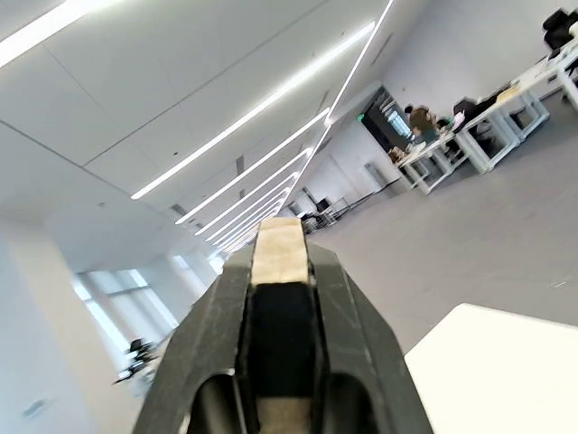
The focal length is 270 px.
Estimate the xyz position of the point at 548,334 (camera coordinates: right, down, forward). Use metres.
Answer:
(0.468, 0.177, 0.483)

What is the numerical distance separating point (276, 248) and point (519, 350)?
63.2cm

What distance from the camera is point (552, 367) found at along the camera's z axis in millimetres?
433

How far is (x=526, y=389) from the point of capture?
0.435 meters

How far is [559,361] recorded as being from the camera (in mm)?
433

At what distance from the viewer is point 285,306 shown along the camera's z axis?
0.211ft

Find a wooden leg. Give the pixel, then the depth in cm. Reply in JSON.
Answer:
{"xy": [278, 253], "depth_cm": 7.9}

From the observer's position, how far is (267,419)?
64 millimetres

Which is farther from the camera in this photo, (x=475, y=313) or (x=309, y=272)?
(x=475, y=313)

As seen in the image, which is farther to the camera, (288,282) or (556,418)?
(556,418)

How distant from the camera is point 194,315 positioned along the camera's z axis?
0.219ft

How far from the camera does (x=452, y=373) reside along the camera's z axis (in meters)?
0.555

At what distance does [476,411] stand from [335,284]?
1.895ft

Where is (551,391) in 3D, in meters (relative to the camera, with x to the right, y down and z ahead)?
(0.402, 0.236, 0.406)

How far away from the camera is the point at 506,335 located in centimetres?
54.2

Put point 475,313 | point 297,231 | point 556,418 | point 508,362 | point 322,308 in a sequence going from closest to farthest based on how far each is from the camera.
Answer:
point 322,308 → point 297,231 → point 556,418 → point 508,362 → point 475,313

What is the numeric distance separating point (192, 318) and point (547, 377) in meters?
0.600
